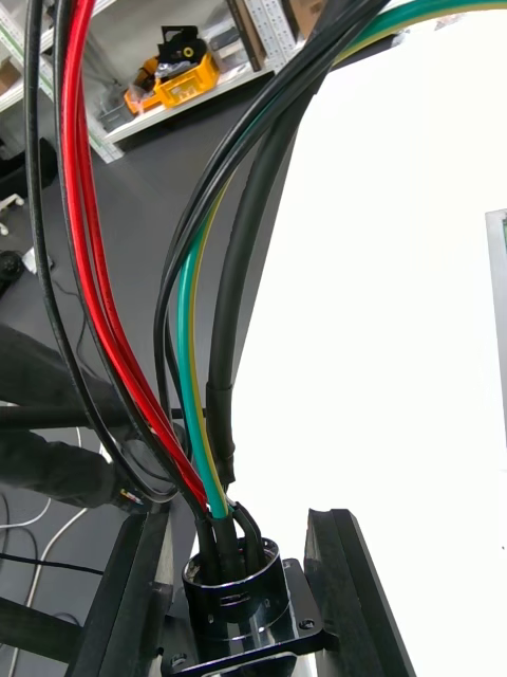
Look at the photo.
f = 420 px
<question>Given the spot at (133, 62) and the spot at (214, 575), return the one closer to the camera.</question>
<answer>the spot at (214, 575)</answer>
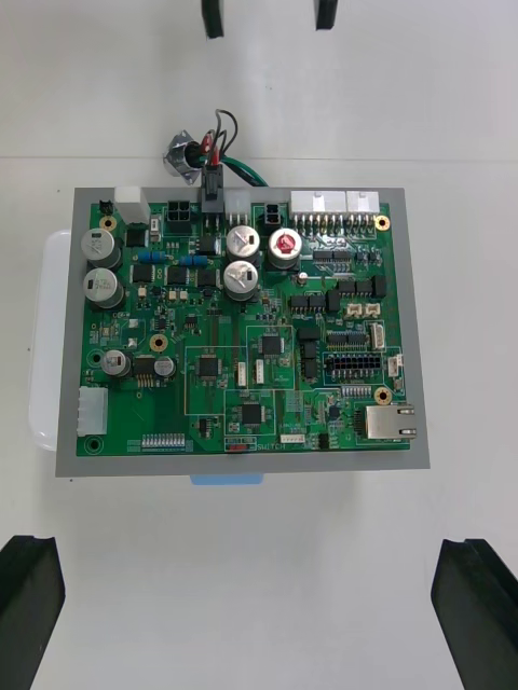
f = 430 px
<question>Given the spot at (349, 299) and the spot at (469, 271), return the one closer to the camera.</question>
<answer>the spot at (349, 299)</answer>
